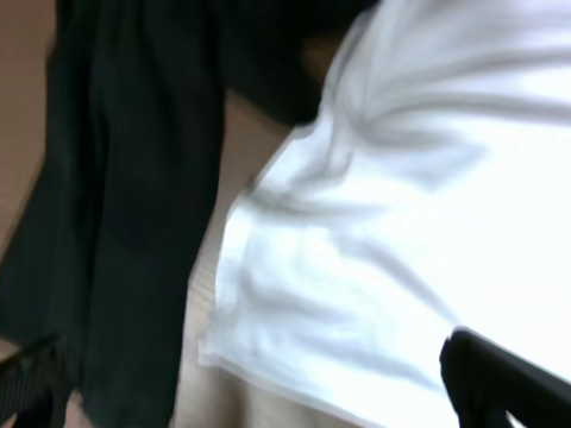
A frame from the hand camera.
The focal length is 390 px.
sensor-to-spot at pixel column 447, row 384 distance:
3.8 inches.
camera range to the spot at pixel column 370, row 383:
12.1 inches.
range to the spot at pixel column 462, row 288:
11.7 inches.
